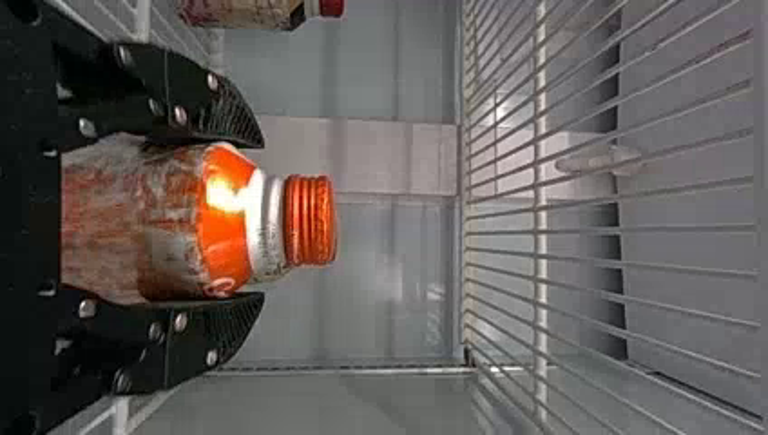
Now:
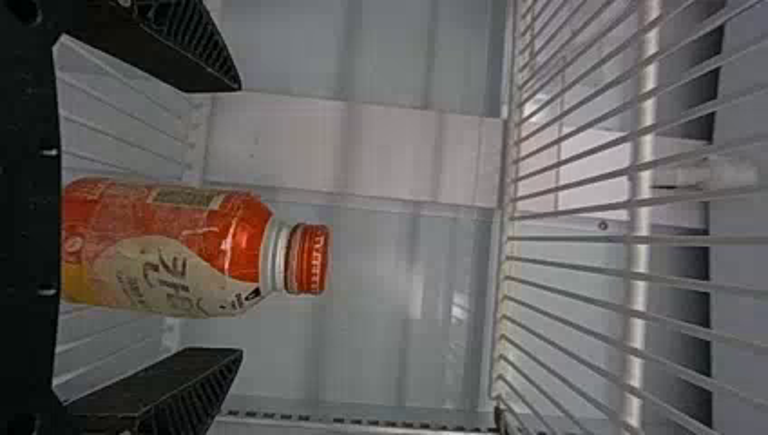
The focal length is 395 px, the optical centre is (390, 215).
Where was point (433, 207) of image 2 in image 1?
[407, 198]
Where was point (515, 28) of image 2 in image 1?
[462, 52]
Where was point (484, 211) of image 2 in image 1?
[447, 199]
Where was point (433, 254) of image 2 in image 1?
[410, 235]
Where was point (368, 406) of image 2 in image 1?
[366, 358]
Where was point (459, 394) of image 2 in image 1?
[437, 344]
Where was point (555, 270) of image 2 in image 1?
[505, 241]
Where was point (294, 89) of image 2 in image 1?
[288, 110]
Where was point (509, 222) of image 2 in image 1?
[466, 205]
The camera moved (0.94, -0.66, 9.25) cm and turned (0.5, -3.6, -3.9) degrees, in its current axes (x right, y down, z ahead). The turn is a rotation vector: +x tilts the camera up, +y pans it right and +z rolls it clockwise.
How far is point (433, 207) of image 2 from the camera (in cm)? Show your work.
In image 1: (407, 198)
Lens distortion: small
Corrected for the turn = (407, 198) rotated by (-0.5, 3.6, 3.9) degrees = (433, 203)
Disparity in y = 203 - 207 = -4 px, too small to triangulate
Depth ≈ 36.9 cm
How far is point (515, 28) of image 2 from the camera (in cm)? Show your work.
In image 1: (462, 52)
Lens distortion: small
Corrected for the turn = (462, 52) rotated by (-0.5, 3.6, 3.9) degrees = (499, 60)
Disparity in y = 60 - 28 = 32 px
Pixels from centre = 60 - 215 = -155 px
Depth = (focal length * move down - pixels from centre * move ahead) / disparity = (395 * (-0.66) - (-155) * 9.25) / 32 = (-260.7 - (-1433.75)) / 32 = 1173.05 / 32 = 36.7 cm
